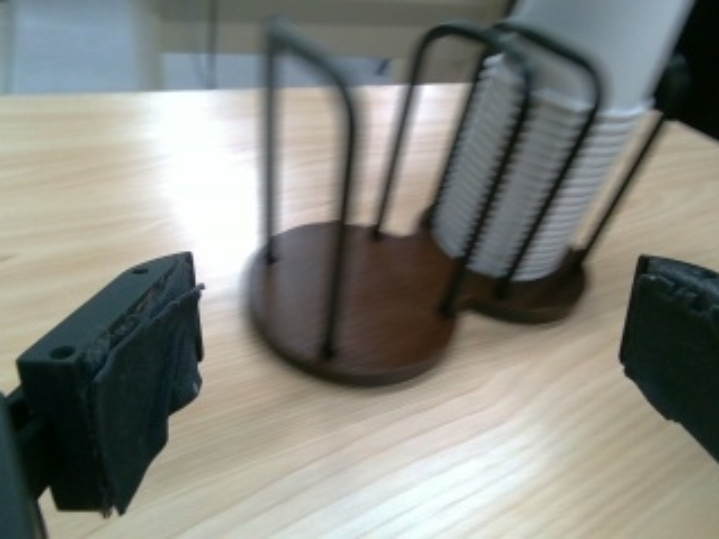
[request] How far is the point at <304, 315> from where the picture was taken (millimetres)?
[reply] 222
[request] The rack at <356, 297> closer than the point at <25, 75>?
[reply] yes
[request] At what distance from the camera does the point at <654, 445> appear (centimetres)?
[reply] 21.3
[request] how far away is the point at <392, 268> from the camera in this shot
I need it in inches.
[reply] 10.1
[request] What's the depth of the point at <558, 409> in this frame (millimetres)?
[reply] 219
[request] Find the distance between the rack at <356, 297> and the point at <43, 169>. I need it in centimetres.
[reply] 21.3
